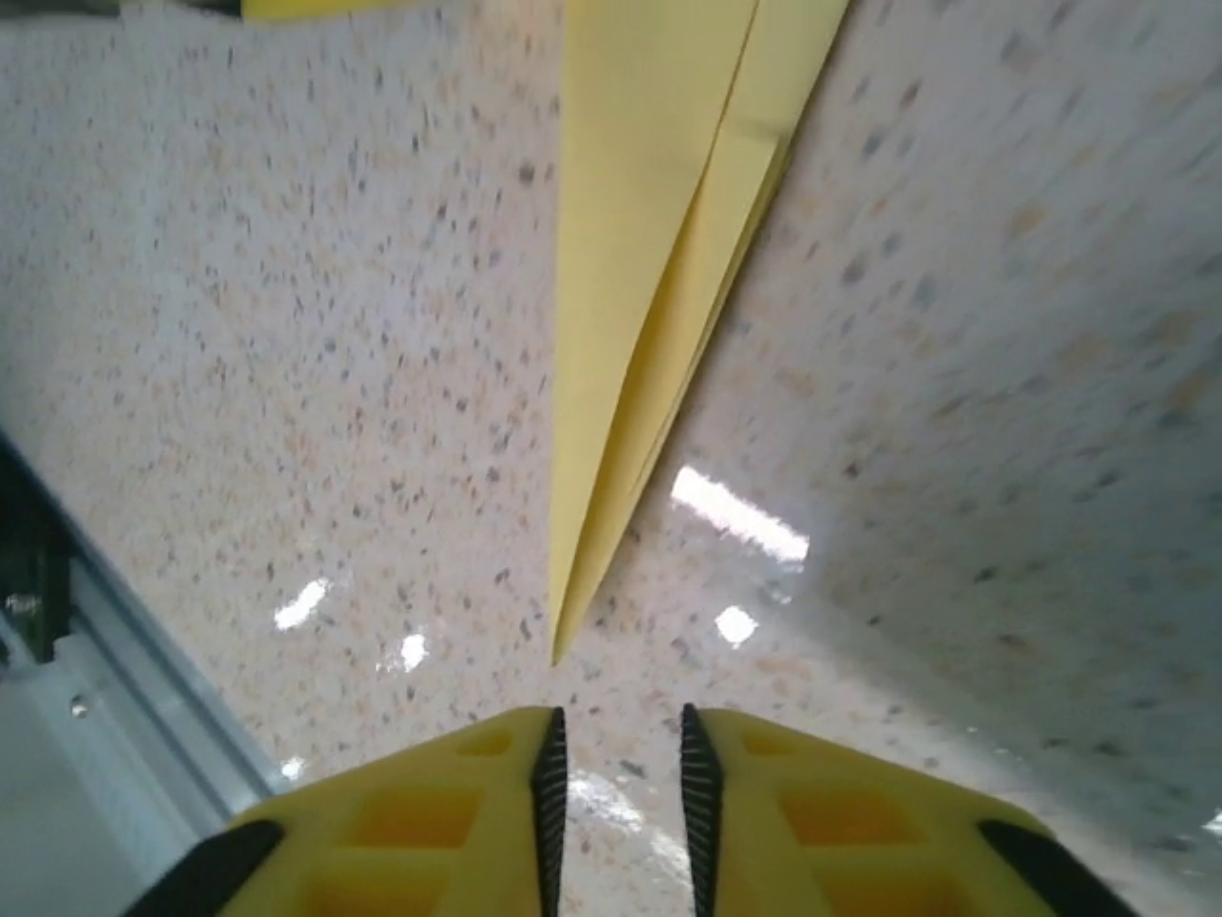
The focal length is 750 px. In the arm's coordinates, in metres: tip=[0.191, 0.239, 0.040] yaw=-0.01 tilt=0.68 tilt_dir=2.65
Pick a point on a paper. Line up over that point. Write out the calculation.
Paper: pixel (684, 90)
Spot straight below the gripper: (751, 649)
Error right in the image ≈ -0.011 m
Error up in the image ≈ 0.086 m
Image right, in the arm's axes = (cos(yaw), sin(yaw)) = (cos(-0.01), sin(-0.01)) = (1.000, -0.010)
Image up, in the arm's axes = (-sin(yaw), cos(yaw)) = (0.010, 1.000)
Move = error right * image right + error up * image up = -0.011 * (1.000, -0.010) + 0.086 * (0.010, 1.000) = (-0.010, 0.086) m
Target = tip + move = (0.191, 0.239) + (-0.010, 0.086) = (0.181, 0.325) m
Distance to move = sqrt((-0.010)^2 + 0.086^2) = 0.087 m
Lined up before the move (within 0.02 m)? 0.087 >= 0.02, so no
